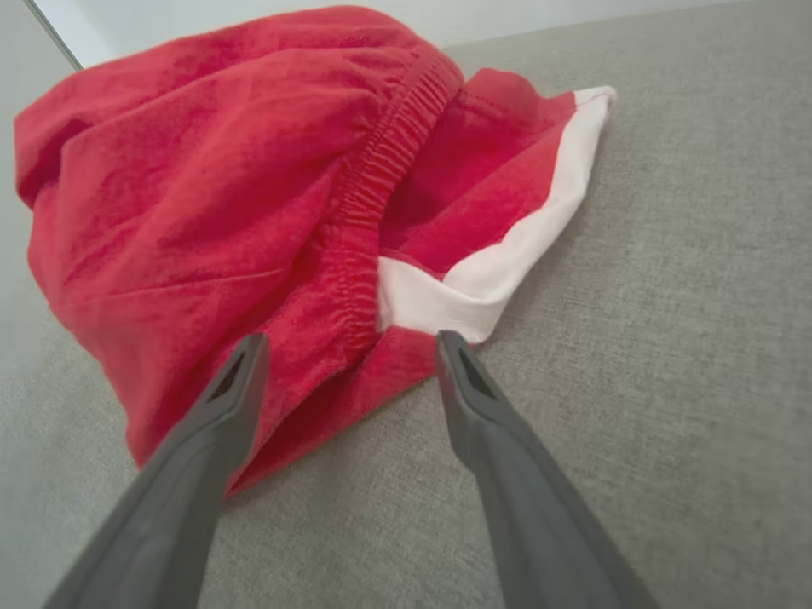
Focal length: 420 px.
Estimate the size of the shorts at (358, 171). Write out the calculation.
Physical size ~ 18.7 cm
Endpoints: (69, 331), (526, 79)
Size in pixels = sqrt((526 - 69)**2 + (331 - 79)**2) = 522 px
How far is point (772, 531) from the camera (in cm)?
7.9
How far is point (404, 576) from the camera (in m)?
0.11
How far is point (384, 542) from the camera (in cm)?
11.3
